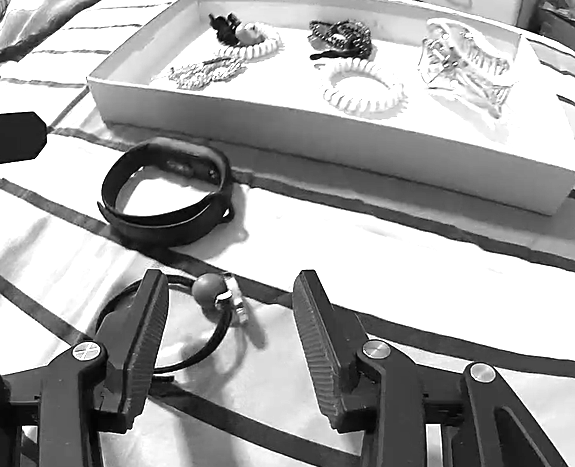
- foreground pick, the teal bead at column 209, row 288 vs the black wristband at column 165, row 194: The teal bead.
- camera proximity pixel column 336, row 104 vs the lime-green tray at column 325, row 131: The lime-green tray at column 325, row 131.
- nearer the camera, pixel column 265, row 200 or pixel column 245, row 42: Pixel column 265, row 200.
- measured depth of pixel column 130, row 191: 6.7 inches.
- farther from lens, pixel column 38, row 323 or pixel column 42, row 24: Pixel column 42, row 24.
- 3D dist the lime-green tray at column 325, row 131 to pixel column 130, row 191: 3.9 inches.
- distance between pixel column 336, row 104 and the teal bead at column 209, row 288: 4.9 inches.
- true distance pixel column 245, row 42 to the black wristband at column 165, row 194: 5.2 inches.
